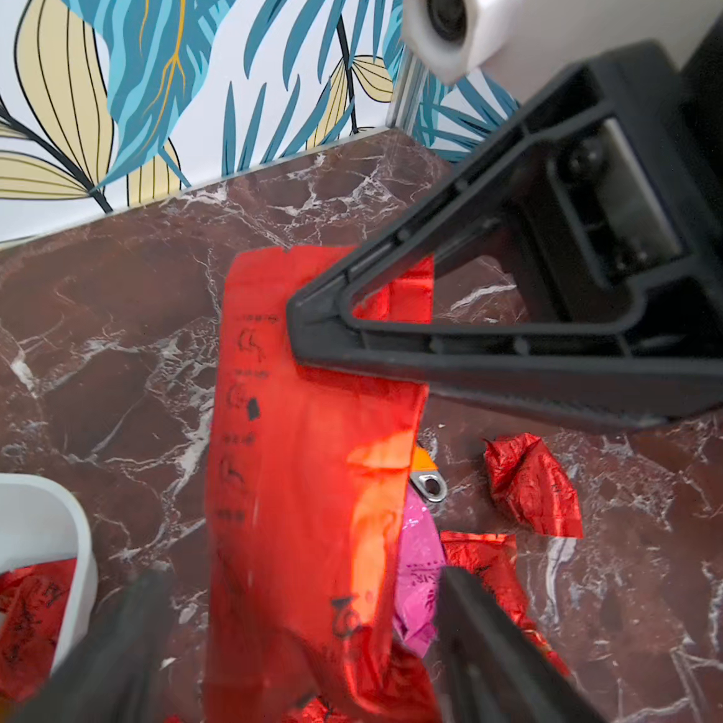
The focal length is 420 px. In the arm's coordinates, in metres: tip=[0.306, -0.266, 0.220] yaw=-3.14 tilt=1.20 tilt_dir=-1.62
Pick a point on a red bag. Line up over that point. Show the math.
Red bag: at (312, 434)
Spot straight below the gripper: (301, 584)
Gap right in the picture ≈ -0.001 m
Gap up in the picture ≈ 0.021 m
Picture right, in the arm's axes = (cos(yaw), sin(yaw)) = (cos(-3.14), sin(-3.14)) = (-1.000, -0.002)
Picture up, in the arm's axes = (-sin(yaw), cos(yaw)) = (0.002, -1.000)
Move = gap right × picture right + gap up × picture up = -0.001 × (-1.000, -0.002) + 0.021 × (0.002, -1.000) = (0.001, -0.021) m
Target = tip + move = (0.306, -0.266) + (0.001, -0.021) = (0.307, -0.287) m
Distance to move = √(0.001² + (-0.021)²) = 0.021 m
Lined up before the move (within 0.02 m)? 0.021 ≥ 0.02, so no
